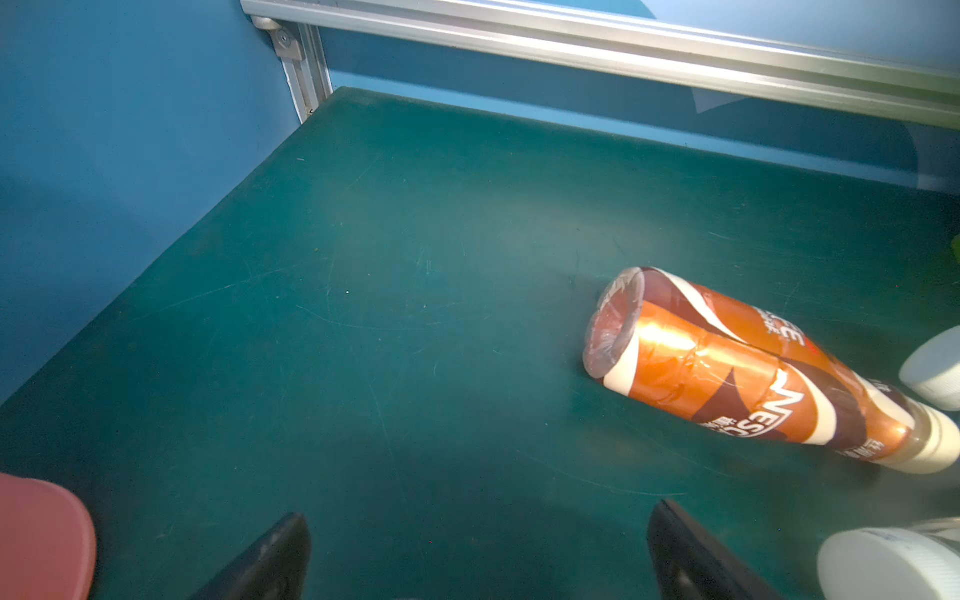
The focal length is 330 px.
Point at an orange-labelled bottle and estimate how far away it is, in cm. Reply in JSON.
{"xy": [688, 351], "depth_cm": 14.0}
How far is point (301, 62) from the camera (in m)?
0.335
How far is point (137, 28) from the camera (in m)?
0.224
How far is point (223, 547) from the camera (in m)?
0.135
